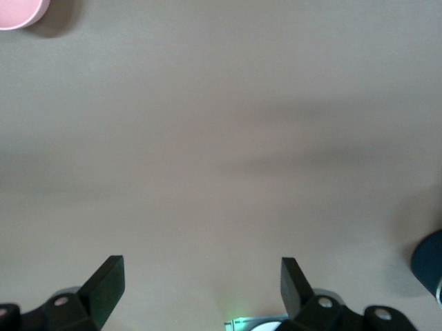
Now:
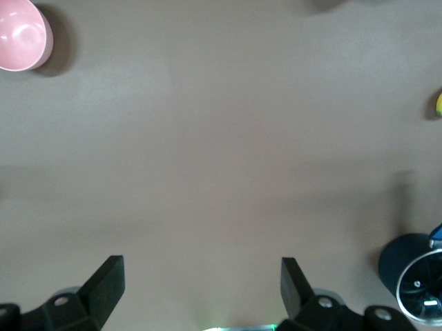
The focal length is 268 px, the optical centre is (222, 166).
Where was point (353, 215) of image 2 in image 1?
[395, 209]
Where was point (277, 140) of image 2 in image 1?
[329, 128]
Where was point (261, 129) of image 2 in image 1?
[312, 115]
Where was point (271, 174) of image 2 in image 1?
[316, 166]
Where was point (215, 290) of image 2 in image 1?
[242, 283]
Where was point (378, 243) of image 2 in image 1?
[415, 236]
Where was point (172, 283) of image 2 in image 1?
[197, 277]
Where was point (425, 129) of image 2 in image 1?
out of view
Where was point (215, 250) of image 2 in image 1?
[247, 244]
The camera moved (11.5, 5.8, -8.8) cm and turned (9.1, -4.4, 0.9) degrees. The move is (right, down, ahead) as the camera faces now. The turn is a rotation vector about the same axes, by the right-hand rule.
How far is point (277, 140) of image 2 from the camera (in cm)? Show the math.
In image 1: (329, 128)
Lens distortion: small
With the camera's turn undone = (329, 128) rotated by (-9.1, 4.4, -0.9) degrees = (352, 168)
Parallax in x = 352 - 277 = 75 px
Pixels from centre = 352 - 222 = 130 px
Depth = (focal length * move right - pixels from centre * move ahead) / parallax = (268 * 11.5 - 130 * (-8.8)) / 75 = (3082 - (-1144)) / 75 = 4226 / 75 = 56.3 cm
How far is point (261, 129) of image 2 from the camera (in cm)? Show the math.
In image 1: (312, 115)
Lens distortion: small
With the camera's turn undone = (312, 115) rotated by (-9.1, 4.4, -0.9) degrees = (333, 156)
Parallax in x = 333 - 261 = 72 px
Pixels from centre = 333 - 222 = 111 px
Depth = (focal length * move right - pixels from centre * move ahead) / parallax = (268 * 11.5 - 111 * (-8.8)) / 72 = (3082 - (-976.8)) / 72 = 4058.8 / 72 = 56.4 cm
